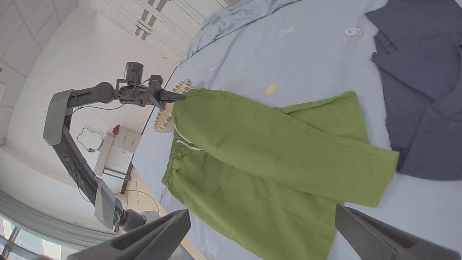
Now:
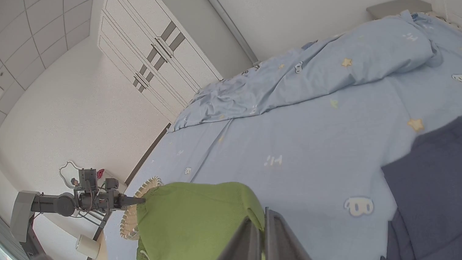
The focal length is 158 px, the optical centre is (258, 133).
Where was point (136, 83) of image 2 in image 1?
[138, 32]
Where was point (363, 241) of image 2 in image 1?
[358, 47]
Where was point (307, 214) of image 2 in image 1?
[316, 46]
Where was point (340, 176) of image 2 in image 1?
[337, 23]
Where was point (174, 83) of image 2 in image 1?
[178, 21]
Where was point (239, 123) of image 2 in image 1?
[253, 25]
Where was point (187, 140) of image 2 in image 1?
[204, 55]
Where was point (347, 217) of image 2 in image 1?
[344, 39]
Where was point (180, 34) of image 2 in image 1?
out of view
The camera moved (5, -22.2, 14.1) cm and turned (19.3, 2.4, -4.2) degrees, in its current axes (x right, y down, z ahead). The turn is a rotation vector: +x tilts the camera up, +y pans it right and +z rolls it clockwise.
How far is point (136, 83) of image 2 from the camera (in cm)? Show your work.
Same point in image 1: (138, 32)
Lens distortion: too large to triangulate
Depth ≈ 183.4 cm
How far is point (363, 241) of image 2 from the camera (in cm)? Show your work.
Same point in image 1: (358, 47)
Lens distortion: too large to triangulate
Depth ≈ 17.9 cm
